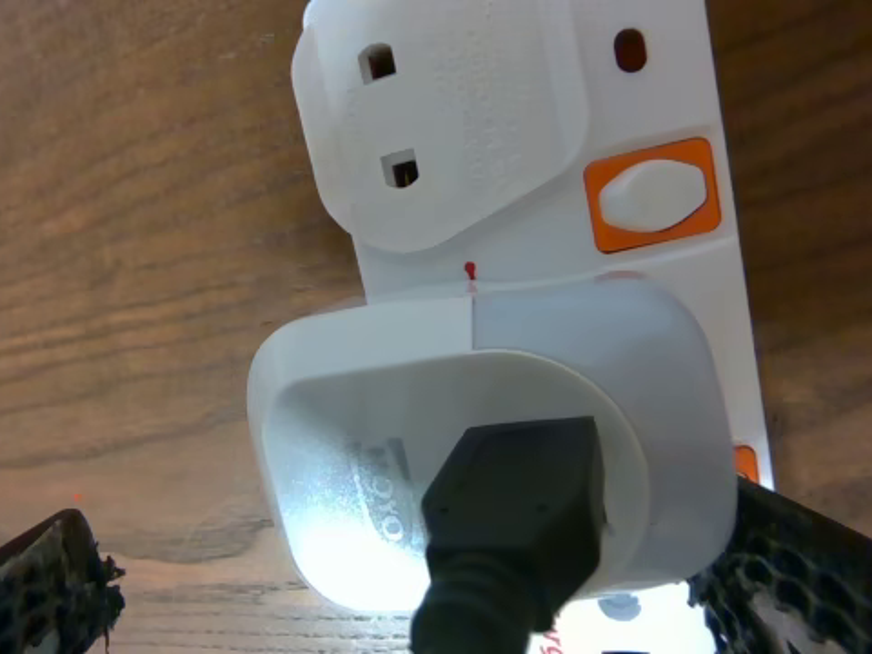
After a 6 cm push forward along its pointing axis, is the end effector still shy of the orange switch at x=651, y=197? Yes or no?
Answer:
No.
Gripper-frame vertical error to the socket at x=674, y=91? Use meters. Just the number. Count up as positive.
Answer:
+0.066
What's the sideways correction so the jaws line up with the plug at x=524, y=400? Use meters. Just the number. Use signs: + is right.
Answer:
+0.020
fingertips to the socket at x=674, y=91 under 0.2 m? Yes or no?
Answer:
Yes.
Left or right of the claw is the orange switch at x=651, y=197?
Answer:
right
